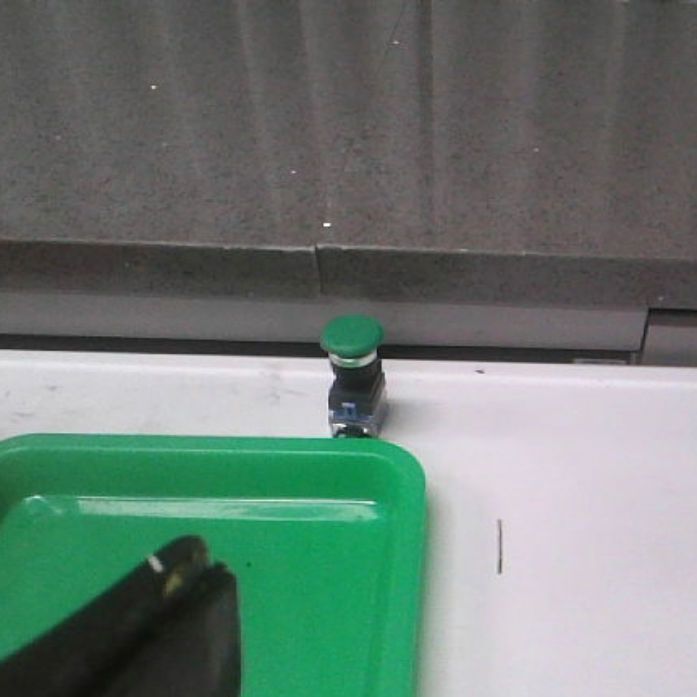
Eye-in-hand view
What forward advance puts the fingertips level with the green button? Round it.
Close to 14 in.
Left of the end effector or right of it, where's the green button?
Looks like left.
